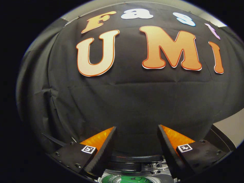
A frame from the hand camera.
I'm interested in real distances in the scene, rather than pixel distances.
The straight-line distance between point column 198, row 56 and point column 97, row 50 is 62 cm.
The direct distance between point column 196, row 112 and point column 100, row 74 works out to 67 cm.
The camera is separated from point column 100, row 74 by 46 cm.
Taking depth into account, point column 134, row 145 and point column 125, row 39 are 84 cm apart.
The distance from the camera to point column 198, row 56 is 29 cm.
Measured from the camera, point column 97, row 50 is 43 cm away.
